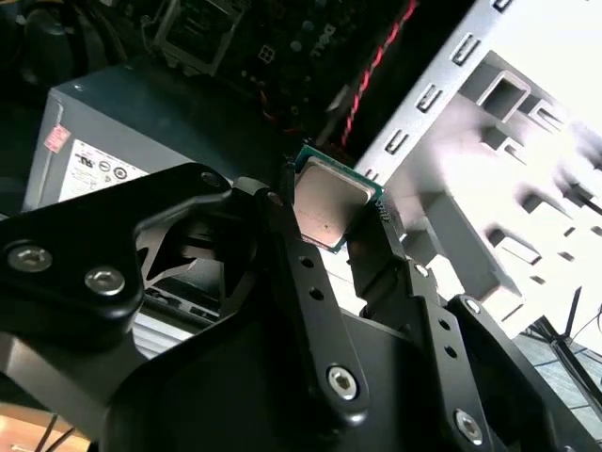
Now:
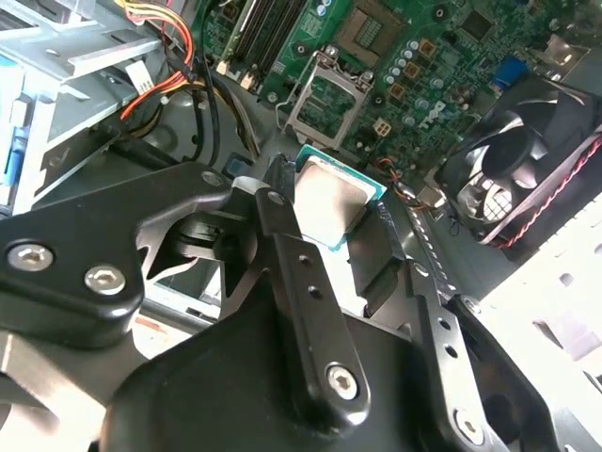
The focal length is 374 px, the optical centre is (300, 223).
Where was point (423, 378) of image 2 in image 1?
on the gripper
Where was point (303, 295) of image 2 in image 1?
on the gripper
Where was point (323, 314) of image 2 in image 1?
on the gripper
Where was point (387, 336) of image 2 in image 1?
on the gripper
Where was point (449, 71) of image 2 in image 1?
out of view
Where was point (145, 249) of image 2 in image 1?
on the gripper
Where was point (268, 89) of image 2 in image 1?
[139, 11]
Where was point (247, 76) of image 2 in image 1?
out of view
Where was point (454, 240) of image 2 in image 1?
hidden
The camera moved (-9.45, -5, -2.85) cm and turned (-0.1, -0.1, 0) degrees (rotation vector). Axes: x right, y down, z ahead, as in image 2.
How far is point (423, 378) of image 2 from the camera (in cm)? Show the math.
In image 1: it moves with the camera, so can't triangulate
Depth ~ 7.8 cm
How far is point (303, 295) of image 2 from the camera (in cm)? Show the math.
In image 1: it moves with the camera, so can't triangulate
Depth ~ 7.8 cm
